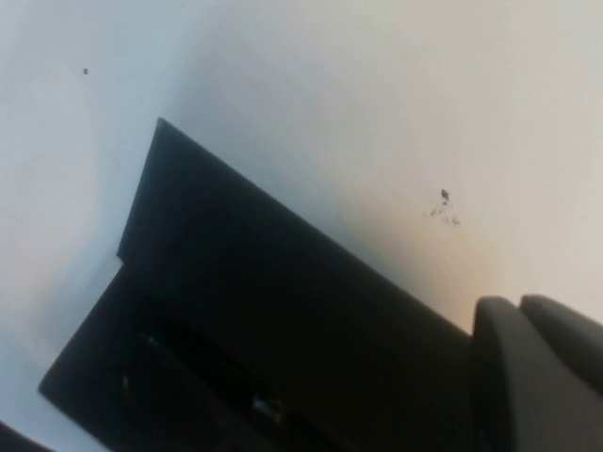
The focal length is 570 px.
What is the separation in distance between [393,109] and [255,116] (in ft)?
0.212

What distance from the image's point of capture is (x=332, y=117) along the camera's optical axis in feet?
0.866

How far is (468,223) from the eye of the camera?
0.250 metres

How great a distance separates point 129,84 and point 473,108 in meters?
0.166

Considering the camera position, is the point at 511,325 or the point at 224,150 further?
the point at 224,150

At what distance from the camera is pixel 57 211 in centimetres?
29.1

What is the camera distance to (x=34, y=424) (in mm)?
285

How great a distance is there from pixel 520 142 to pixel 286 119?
10.4 cm

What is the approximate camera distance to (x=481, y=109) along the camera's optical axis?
0.250m

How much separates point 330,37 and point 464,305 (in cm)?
13.7

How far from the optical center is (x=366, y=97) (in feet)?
0.857

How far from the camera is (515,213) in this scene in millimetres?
246

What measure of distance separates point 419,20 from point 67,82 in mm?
177

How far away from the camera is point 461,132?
251 millimetres

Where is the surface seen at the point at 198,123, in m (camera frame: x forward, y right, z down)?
(0.278, -0.049, -0.055)

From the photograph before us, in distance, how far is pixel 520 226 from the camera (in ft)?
0.805

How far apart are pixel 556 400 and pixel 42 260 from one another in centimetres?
26.7

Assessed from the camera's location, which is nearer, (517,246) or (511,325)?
(511,325)

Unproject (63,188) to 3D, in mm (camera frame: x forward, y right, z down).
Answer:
(291, -119, -25)

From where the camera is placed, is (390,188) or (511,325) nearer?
(511,325)

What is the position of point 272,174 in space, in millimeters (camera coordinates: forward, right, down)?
(269, -13, -30)
